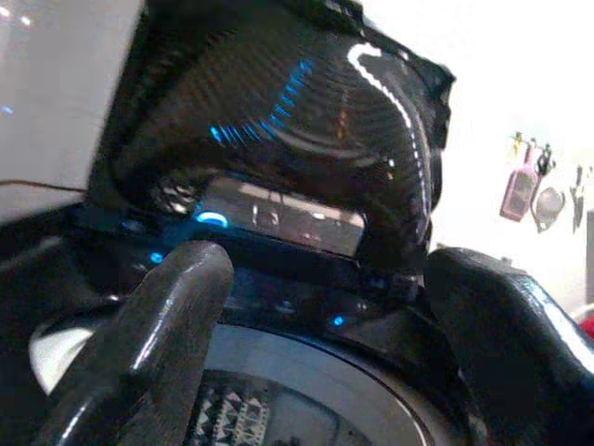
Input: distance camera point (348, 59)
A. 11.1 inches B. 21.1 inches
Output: B
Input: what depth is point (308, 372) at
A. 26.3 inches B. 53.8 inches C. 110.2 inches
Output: A
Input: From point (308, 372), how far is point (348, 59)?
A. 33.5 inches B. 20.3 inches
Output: B
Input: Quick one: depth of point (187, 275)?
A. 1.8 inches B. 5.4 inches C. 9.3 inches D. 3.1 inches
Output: D
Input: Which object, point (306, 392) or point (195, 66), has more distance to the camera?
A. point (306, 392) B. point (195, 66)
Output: A
